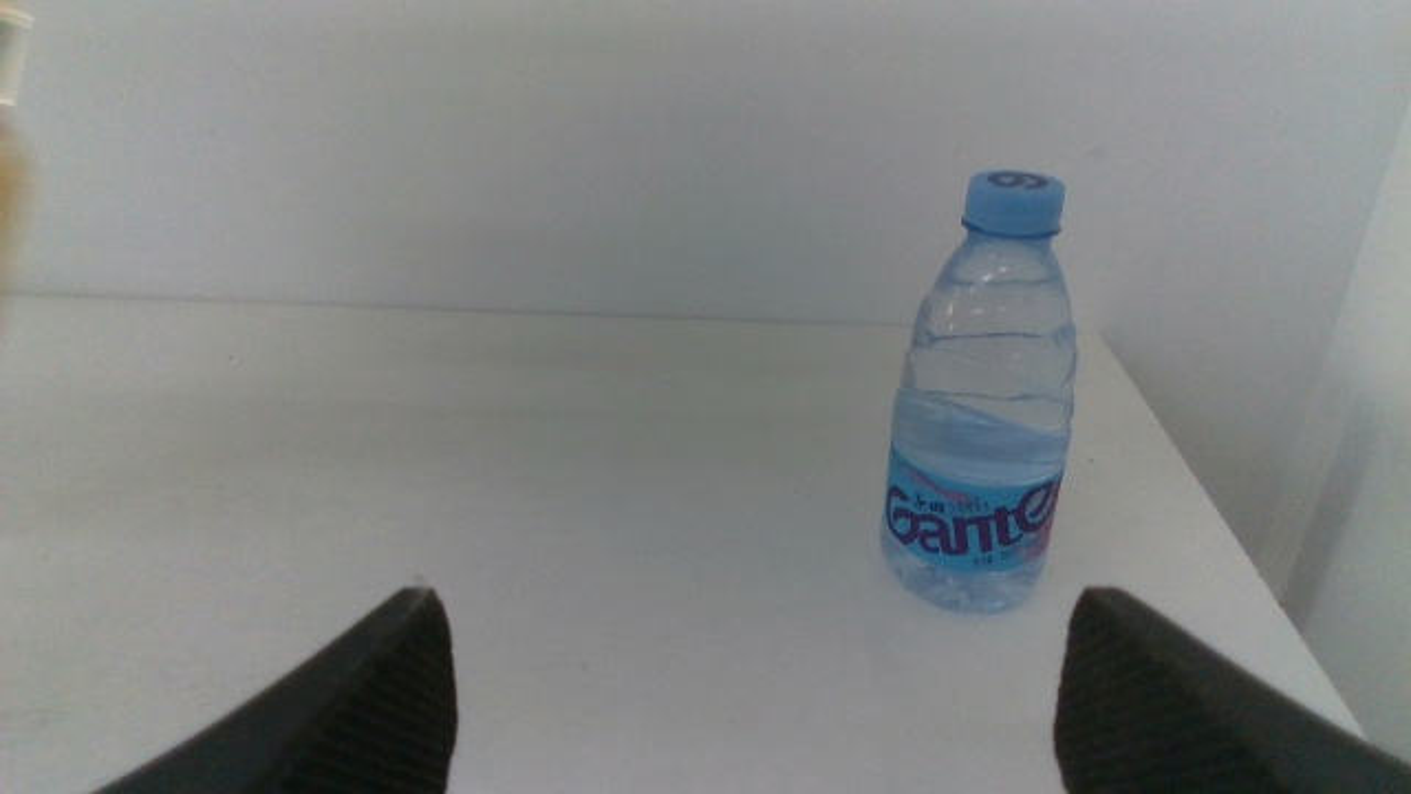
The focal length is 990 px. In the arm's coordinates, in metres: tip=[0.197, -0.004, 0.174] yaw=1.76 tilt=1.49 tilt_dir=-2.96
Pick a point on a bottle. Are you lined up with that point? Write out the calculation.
Bottle: pixel (982, 411)
Where the gripper would land if it went straight down: below the image
Error right in the image ≈ 0.093 m
Error up in the image ≈ 0.226 m
Image right, in the arm's axes = (cos(yaw), sin(yaw)) = (cos(1.76), sin(1.76)) = (-0.188, 0.982)
Image up, in the arm's axes = (-sin(yaw), cos(yaw)) = (-0.982, -0.188)
Move = error right · image right + error up · image up = 0.093 · (-0.188, 0.982) + 0.226 · (-0.982, -0.188) = (-0.239, 0.049) m
New position = tip + move = (0.197, -0.004) + (-0.239, 0.049) = (-0.042, 0.045) m
Distance to move = √((-0.239)² + 0.049²) = 0.244 m
Lined up (within 0.02 m)? 0.244 ≥ 0.02, so no
